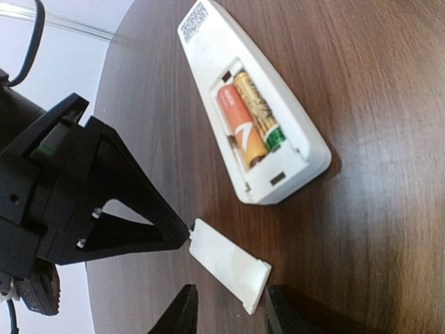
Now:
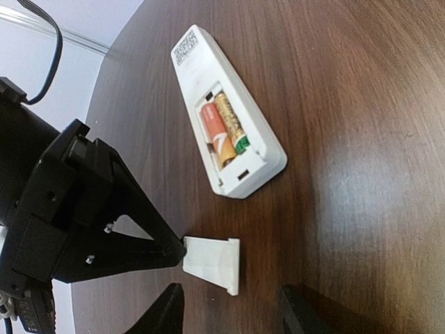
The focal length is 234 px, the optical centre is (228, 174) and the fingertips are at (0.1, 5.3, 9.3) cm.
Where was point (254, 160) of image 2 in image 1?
[293, 160]
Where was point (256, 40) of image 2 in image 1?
[280, 9]
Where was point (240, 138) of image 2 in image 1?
[271, 130]
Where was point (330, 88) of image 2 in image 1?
[381, 65]
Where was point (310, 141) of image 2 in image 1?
[360, 133]
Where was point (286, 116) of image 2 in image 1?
[325, 100]
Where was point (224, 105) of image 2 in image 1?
[247, 87]
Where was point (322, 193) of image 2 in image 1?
[373, 197]
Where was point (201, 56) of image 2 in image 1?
[213, 30]
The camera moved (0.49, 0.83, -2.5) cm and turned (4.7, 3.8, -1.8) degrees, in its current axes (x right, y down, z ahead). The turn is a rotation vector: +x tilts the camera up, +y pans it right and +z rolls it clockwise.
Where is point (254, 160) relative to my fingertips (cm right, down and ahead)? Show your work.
Match in image 1: (293, 160)
Lens distortion: small
With the camera's turn undone = (293, 160) rotated by (-4.7, -3.8, 1.8) degrees = (277, 181)
Disparity in x = 277 − 254 = 23 px
Pixels from centre = 277 − 228 = 49 px
Depth = (focal length × move right − pixels from centre × move ahead) ÷ disparity = (234 × 0.49 − 49 × (-2.5)) ÷ 23 = (114.66 − (-122.5)) ÷ 23 = 237.16 ÷ 23 = 10.3 cm
Right of the camera = (x − centre x) × depth ÷ focal length = (254 − 228) × 10.3 ÷ 234 = 1.1 cm
Down from the camera = (y − centre y) × depth ÷ focal length = (160 − 174) × 10.3 ÷ 234 = -0.6 cm
From the fingertips = (right, down, depth) − fingertips = (1.1, -0.6, 10.3) − (0.1, 5.3, 9.3) = (1.0, -5.9, 1.0) cm
Between the fingers? no
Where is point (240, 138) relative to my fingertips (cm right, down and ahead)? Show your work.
Match in image 1: (271, 130)
Lens distortion: small
With the camera's turn undone = (271, 130) rotated by (-4.7, -3.8, 1.8) degrees = (256, 151)
Disparity in x = 256 − 240 = 16 px
Pixels from centre = 256 − 228 = 28 px
Depth = (focal length × move right − pixels from centre × move ahead) ÷ disparity = (234 × 0.49 − 28 × (-2.5)) ÷ 16 = (114.66 − (-70)) ÷ 16 = 184.66 ÷ 16 = 11.5 cm
Right of the camera = (x − centre x) × depth ÷ focal length = (240 − 228) × 11.5 ÷ 234 = 0.6 cm
Down from the camera = (y − centre y) × depth ÷ focal length = (138 − 174) × 11.5 ÷ 234 = -1.8 cm
From the fingertips = (right, down, depth) − fingertips = (0.6, -1.8, 11.5) − (0.1, 5.3, 9.3) = (0.5, -7.1, 2.2) cm
Between the fingers? no
